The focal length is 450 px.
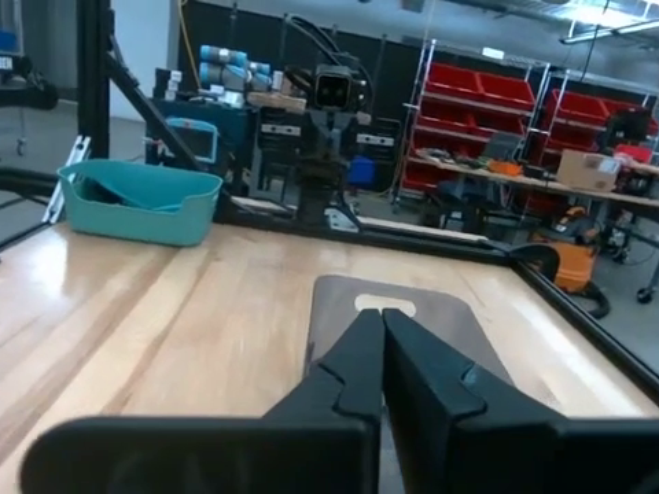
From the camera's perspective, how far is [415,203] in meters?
3.797

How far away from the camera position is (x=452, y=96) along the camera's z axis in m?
3.683

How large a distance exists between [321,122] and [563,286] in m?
3.010

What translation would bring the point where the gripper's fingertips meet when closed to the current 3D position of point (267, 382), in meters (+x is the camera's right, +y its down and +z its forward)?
(-0.065, 0.095, 0.267)

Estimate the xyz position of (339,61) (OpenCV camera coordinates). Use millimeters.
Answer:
(14, -256, 614)

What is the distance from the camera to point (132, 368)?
0.362 metres

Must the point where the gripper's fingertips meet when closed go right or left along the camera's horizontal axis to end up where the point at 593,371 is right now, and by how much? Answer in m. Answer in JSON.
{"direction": "right", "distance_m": 0.281}

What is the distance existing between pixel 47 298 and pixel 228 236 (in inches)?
11.13

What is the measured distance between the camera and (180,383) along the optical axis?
0.356 metres

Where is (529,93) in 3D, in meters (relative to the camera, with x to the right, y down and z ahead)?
(1.685, -1.292, 3.726)

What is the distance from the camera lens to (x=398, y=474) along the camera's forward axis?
30.2cm

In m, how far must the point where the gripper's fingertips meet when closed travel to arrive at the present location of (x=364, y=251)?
0.617

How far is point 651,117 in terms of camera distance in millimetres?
3563

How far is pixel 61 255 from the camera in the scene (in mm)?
530

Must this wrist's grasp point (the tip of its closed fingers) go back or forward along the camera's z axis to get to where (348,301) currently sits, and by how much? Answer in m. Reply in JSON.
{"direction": "forward", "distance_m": 0.291}

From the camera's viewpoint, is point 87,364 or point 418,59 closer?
point 87,364

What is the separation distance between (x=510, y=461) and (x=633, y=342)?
3.125 m

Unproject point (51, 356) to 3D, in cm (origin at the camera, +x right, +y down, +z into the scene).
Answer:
(-22.4, 8.8, 35.9)

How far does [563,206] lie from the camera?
3.432 m

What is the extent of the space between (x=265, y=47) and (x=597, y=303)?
3402 millimetres

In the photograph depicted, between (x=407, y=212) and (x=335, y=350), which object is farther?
(x=407, y=212)

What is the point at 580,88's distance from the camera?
4.176 metres

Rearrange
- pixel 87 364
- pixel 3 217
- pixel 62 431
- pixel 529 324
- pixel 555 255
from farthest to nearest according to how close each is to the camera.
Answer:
pixel 3 217, pixel 555 255, pixel 529 324, pixel 87 364, pixel 62 431

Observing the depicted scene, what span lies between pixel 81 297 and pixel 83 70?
0.392 m

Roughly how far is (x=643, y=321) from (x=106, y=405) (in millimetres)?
3410

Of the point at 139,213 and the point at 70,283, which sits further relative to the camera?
the point at 139,213

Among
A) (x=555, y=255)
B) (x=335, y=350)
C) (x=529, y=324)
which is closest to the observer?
(x=335, y=350)
